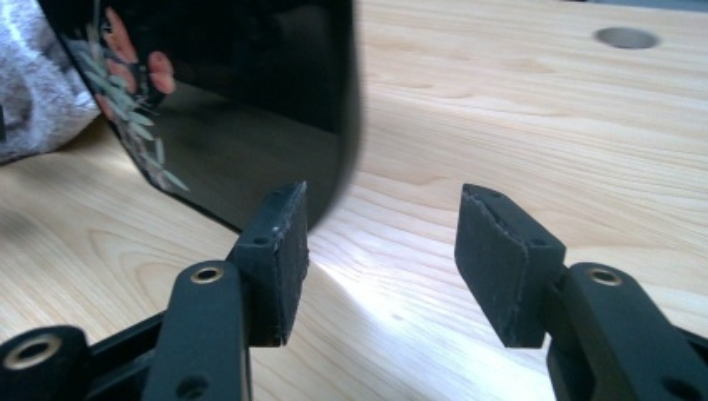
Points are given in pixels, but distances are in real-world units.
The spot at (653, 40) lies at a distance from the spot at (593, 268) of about 14 inches.
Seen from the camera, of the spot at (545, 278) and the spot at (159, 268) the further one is the spot at (159, 268).
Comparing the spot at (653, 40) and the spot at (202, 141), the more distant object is the spot at (653, 40).
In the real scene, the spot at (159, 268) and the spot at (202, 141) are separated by 3 inches, point to point.
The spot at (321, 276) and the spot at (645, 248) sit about 6 inches from each other.
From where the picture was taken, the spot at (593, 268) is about 3 inches away.
